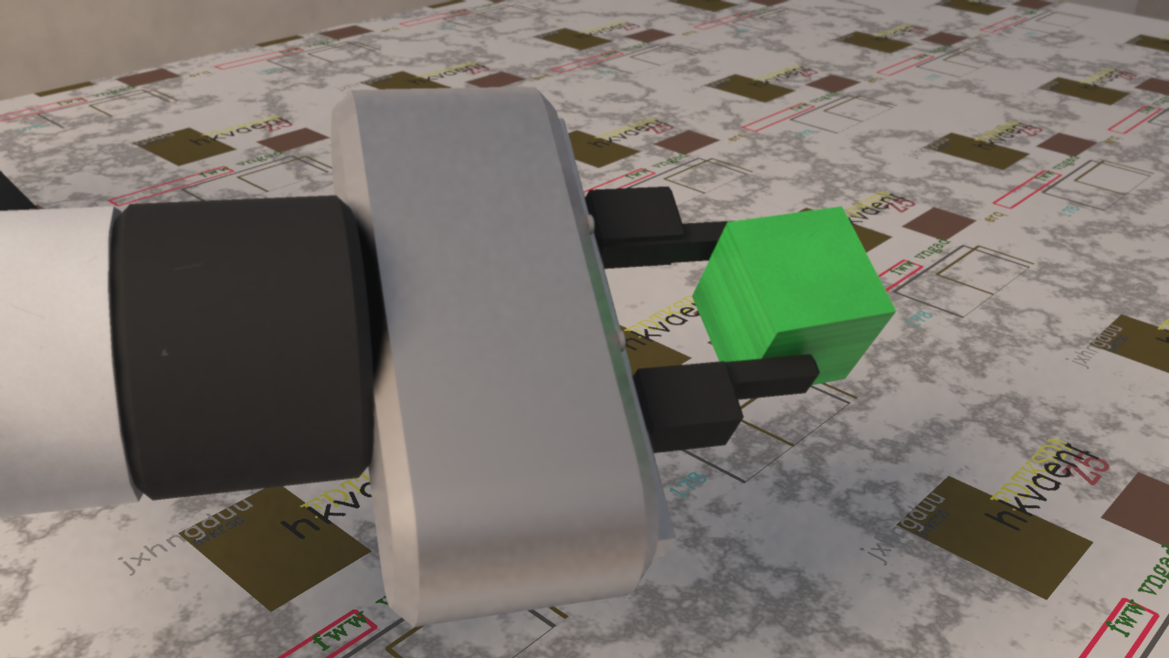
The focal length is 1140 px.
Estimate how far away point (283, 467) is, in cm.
24.8
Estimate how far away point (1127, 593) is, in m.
0.418
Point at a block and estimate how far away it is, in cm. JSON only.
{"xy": [793, 291], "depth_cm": 28.3}
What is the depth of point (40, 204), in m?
0.696
